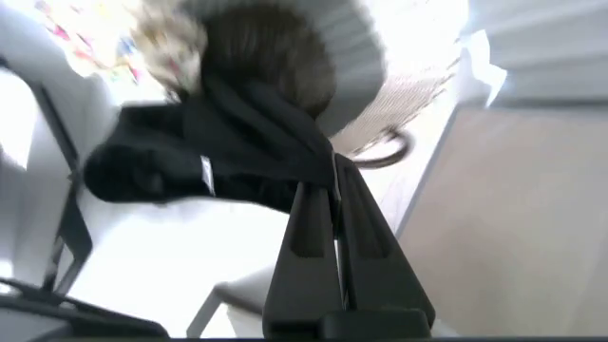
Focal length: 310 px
the spot at <448, 289> depth (centimetres): 96.1
the spot at <318, 69> depth (centimetres): 78.5
the spot at <417, 131> depth (centimetres): 115.9
the spot at <351, 147> depth (centimetres): 48.1
the spot at <439, 142> depth (centimetres): 121.3
the spot at <451, 261> depth (centimetres): 99.0
depth of the spot at <462, 211> (centimetres): 103.3
